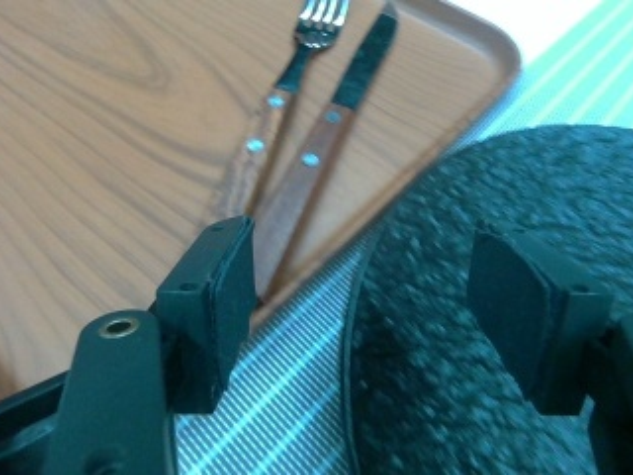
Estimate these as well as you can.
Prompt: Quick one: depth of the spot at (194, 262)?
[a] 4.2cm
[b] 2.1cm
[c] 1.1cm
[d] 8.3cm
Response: d

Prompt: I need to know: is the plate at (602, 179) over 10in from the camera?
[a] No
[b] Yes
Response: a

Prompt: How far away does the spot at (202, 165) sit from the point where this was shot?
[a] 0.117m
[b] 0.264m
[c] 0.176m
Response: c

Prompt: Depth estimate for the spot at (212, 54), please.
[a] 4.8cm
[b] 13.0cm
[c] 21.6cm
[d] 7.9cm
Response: c

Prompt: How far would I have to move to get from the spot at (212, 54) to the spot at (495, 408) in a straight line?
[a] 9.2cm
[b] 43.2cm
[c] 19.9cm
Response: c

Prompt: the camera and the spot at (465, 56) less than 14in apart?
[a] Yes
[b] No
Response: a

